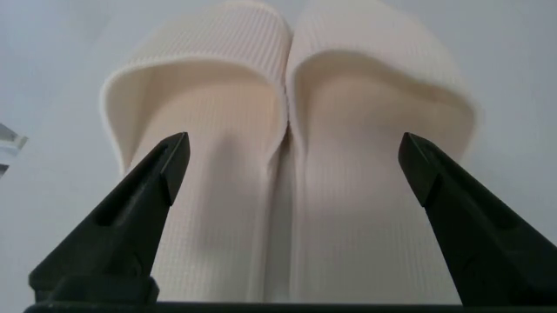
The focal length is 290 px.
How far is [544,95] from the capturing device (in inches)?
7.91

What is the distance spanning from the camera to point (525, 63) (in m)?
0.216

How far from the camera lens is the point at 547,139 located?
0.181 m

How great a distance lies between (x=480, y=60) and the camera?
219 mm
